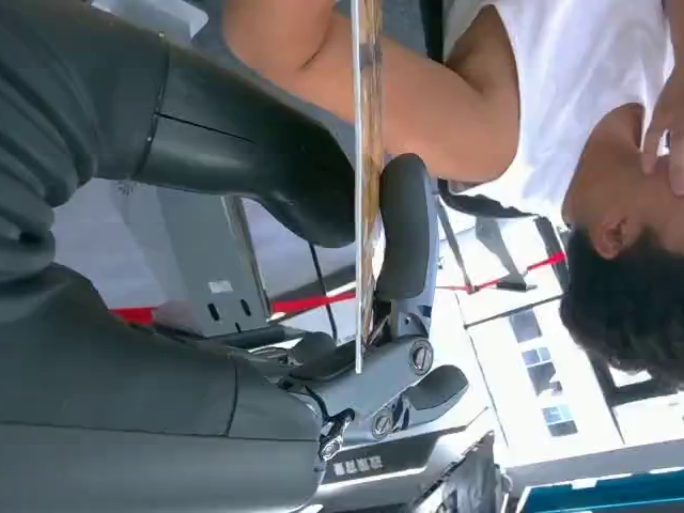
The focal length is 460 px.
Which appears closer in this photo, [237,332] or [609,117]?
[609,117]

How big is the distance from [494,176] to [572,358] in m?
4.707

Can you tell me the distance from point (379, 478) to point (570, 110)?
5015mm

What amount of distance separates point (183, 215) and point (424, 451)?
14.270 feet

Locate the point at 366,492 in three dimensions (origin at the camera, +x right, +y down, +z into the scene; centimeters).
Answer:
(26.1, 252.7, 490.8)

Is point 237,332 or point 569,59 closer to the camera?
point 569,59

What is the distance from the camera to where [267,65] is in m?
0.460

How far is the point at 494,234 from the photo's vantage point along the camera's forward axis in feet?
10.870

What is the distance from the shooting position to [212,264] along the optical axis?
116.2cm

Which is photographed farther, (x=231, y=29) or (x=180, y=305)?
(x=180, y=305)

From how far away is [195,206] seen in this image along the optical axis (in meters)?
1.209

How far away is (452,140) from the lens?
517mm

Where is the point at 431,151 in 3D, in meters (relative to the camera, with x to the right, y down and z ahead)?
(0.101, -0.119, 0.517)

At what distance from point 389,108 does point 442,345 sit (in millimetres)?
4896

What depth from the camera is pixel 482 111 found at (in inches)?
20.73

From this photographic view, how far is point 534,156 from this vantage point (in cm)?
56.4

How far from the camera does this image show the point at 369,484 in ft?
16.095
